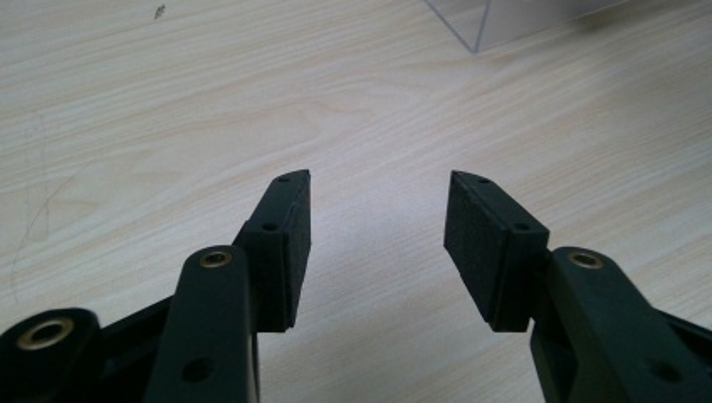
which farther the spot at pixel (225,235) vs the spot at pixel (175,89) = spot at pixel (175,89)
which farther the spot at pixel (158,252) vs the spot at pixel (346,86) = spot at pixel (346,86)
which farther the spot at pixel (415,271) vs the spot at pixel (293,247) = spot at pixel (415,271)
direct distance the spot at pixel (575,73)–the spot at pixel (346,86) (cm) = 13
the spot at pixel (575,73) range from camera (cm) = 21
straight-line distance the spot at pixel (158,252) to the spot at pixel (225,235) (cm) = 3
3D distance between the spot at pixel (175,89) and the spot at pixel (415,271) (cm) = 17
